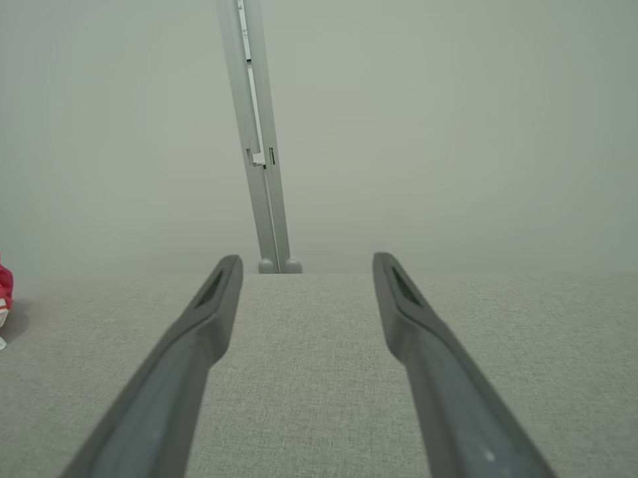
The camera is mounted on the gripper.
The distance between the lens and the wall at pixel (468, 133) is 628 mm.
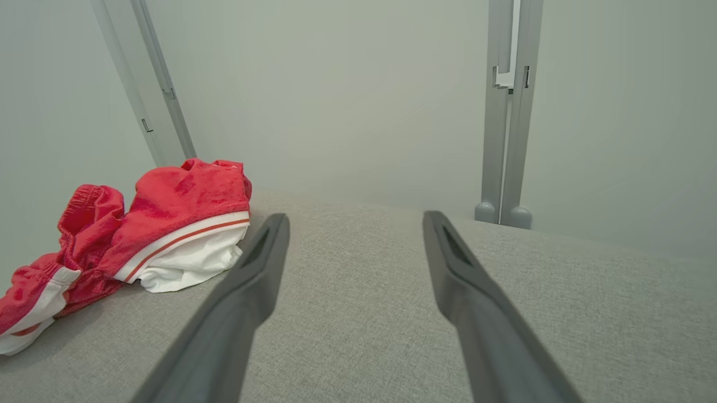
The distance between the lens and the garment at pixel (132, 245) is 341 mm.
